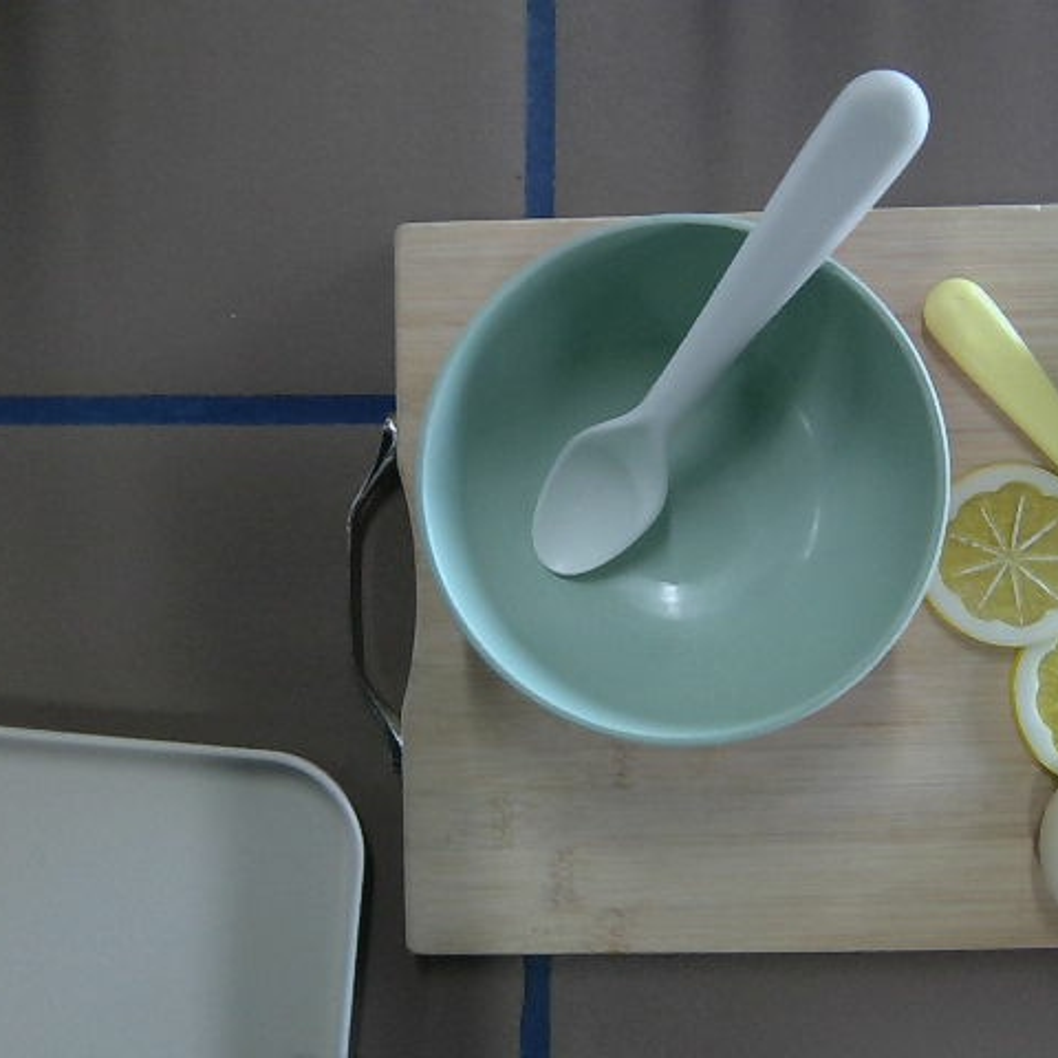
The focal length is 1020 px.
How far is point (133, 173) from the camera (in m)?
0.35
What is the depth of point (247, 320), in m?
0.35
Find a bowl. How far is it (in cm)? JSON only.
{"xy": [785, 598], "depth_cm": 29.2}
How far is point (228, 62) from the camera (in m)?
0.35
